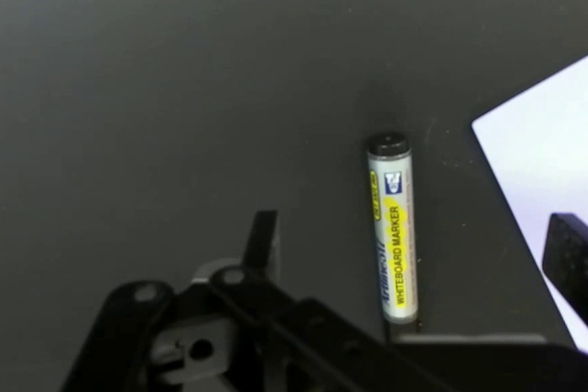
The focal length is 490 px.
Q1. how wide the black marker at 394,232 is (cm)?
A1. 1.8 centimetres

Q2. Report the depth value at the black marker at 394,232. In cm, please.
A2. 22.3 centimetres

